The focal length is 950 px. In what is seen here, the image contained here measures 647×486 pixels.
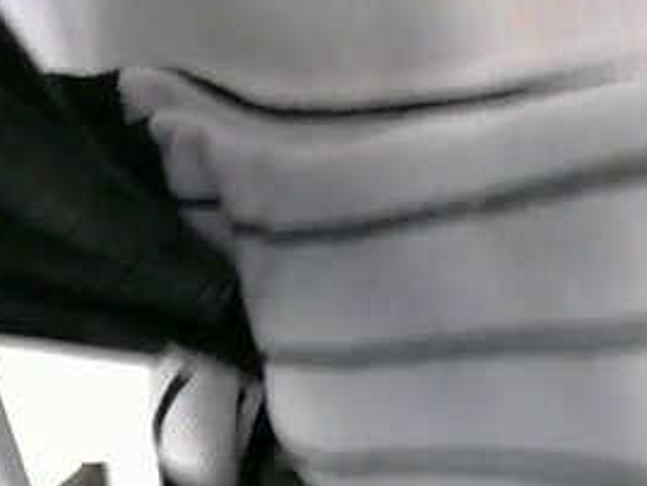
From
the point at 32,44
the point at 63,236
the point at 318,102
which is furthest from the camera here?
the point at 32,44

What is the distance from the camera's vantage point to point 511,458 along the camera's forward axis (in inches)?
4.75

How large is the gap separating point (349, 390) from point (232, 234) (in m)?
0.029

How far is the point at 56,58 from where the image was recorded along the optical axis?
0.577 ft

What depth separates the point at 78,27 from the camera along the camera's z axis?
0.550 feet

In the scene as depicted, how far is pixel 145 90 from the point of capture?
15.1 cm

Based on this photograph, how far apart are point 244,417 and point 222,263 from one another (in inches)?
0.93

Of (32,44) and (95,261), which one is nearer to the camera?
(95,261)

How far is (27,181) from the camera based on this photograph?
10.2 centimetres

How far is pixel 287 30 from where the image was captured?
5.22 inches

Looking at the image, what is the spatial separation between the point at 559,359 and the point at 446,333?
0.050ft

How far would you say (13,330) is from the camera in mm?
114

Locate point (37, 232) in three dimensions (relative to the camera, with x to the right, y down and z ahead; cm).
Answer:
(-3.3, -0.1, 10.6)

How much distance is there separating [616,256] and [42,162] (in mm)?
65

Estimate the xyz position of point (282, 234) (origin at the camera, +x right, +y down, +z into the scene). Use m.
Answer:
(-0.006, -0.001, 0.134)

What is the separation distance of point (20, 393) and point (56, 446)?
1.7 cm

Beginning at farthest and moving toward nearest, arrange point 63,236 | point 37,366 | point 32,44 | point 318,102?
point 37,366 → point 32,44 → point 318,102 → point 63,236

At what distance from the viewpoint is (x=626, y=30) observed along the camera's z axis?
100mm

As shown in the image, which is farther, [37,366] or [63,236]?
[37,366]

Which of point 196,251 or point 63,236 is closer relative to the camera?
point 63,236

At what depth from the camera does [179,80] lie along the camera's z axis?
0.150 meters

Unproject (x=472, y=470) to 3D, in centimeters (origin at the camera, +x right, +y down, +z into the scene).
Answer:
(2.0, 3.0, 12.5)
